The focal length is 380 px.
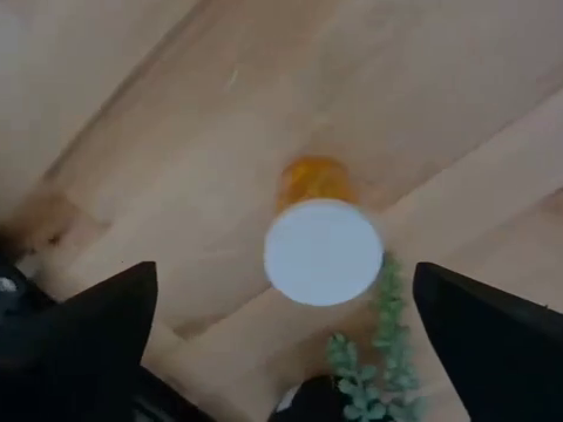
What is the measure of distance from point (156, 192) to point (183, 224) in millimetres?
24

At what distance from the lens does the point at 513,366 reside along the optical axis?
7.5 centimetres

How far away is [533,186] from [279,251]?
0.483 feet

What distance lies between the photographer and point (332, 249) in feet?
0.49

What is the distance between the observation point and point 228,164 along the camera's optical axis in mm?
203

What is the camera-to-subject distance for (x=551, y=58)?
178 millimetres

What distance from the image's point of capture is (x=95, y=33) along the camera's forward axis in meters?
0.17

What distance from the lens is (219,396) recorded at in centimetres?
28.8

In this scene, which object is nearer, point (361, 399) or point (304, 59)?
point (304, 59)

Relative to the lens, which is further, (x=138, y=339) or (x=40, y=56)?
(x=40, y=56)

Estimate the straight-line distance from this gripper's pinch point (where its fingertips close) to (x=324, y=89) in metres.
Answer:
0.11

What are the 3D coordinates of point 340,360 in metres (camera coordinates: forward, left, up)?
(0.240, -0.037, -0.094)

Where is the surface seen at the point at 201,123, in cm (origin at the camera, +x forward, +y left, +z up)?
(19.3, 4.1, 4.5)

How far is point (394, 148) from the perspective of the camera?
0.650ft

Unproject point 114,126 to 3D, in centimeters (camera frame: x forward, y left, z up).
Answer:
(19.3, 8.8, 4.5)

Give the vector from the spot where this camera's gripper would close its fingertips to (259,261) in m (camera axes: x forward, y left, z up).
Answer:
(0.121, 0.016, -0.011)

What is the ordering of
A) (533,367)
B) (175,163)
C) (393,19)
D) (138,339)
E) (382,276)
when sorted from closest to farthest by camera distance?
(533,367) < (138,339) < (393,19) < (175,163) < (382,276)

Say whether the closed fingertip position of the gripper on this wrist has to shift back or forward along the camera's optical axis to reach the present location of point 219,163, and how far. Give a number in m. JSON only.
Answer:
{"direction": "forward", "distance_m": 0.093}

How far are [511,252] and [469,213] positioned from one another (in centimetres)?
3.8

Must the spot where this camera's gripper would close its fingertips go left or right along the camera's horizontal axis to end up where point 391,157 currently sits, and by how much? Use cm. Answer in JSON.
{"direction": "right", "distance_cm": 5.3}

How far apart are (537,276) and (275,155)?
17.2 cm

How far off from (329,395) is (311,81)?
0.18 meters

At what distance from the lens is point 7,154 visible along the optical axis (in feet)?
0.66

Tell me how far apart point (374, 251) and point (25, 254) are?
8.47 inches

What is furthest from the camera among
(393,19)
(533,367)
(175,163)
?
(175,163)

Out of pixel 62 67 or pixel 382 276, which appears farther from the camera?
pixel 382 276

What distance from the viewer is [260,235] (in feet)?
0.73
